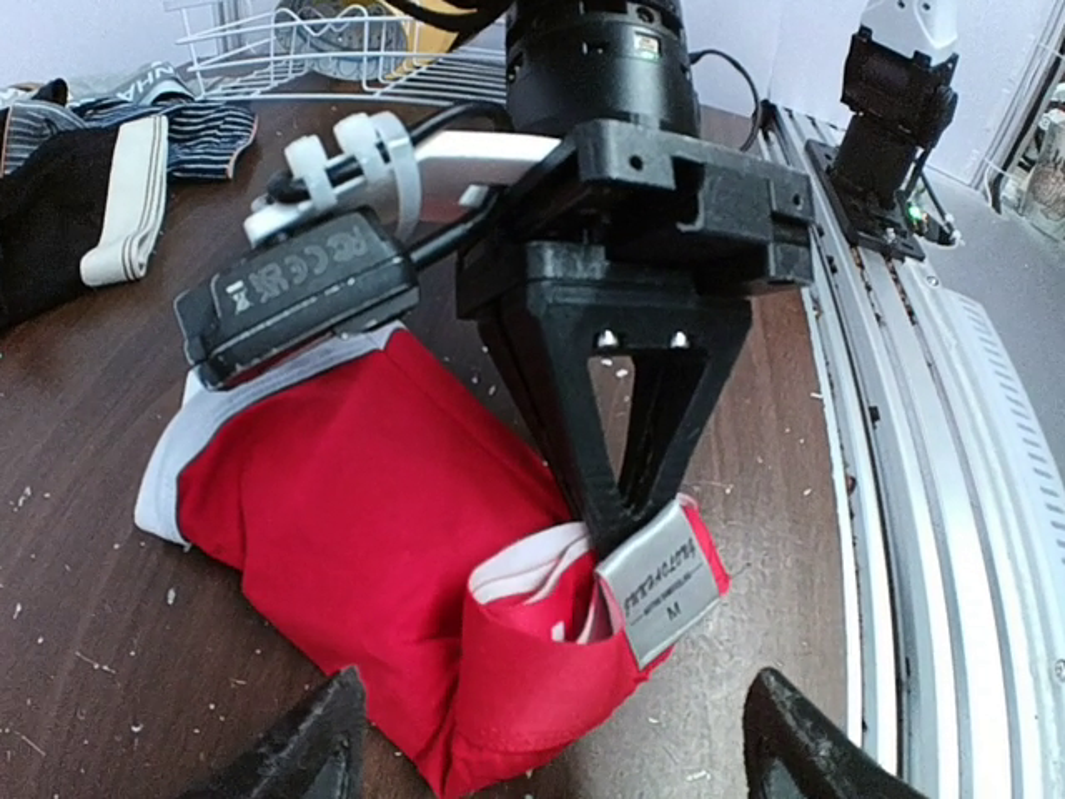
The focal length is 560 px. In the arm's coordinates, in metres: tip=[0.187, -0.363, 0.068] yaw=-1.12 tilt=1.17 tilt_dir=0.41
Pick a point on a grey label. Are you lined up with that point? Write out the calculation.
Grey label: at (659, 575)
Where the gripper would land if lowered straight down: (540, 729)
Error right in the picture: about 0.030 m
Error up in the picture: about 0.040 m
Picture right, in the arm's axes = (cos(yaw), sin(yaw)) = (cos(-1.12), sin(-1.12)) = (0.436, -0.900)
Picture up, in the arm's axes = (-sin(yaw), cos(yaw)) = (0.900, 0.436)
Move = error right * picture right + error up * picture up = 0.030 * (0.436, -0.900) + 0.040 * (0.900, 0.436) = (0.049, -0.010) m
Target = tip + move = (0.187, -0.363) + (0.049, -0.010) = (0.236, -0.373) m
Distance to move = sqrt(0.049^2 + (-0.010)^2) = 0.050 m
Lined up (within 0.02 m)? 0.050 >= 0.02, so no
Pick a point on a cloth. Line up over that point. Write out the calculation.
Cloth: at (396, 533)
Where the gripper would land if lowered straight down: (540, 729)
Error right in the picture: about -0.040 m
Error up in the picture: about 0.049 m
Picture right, in the arm's axes = (cos(yaw), sin(yaw)) = (cos(-1.12), sin(-1.12)) = (0.436, -0.900)
Picture up, in the arm's axes = (-sin(yaw), cos(yaw)) = (0.900, 0.436)
Move = error right * picture right + error up * picture up = -0.040 * (0.436, -0.900) + 0.049 * (0.900, 0.436) = (0.027, 0.057) m
Target = tip + move = (0.187, -0.363) + (0.027, 0.057) = (0.214, -0.306) m
Distance to move = sqrt(0.027^2 + 0.057^2) = 0.063 m
Lined up already (within 0.02 m)? 0.063 >= 0.02, so no
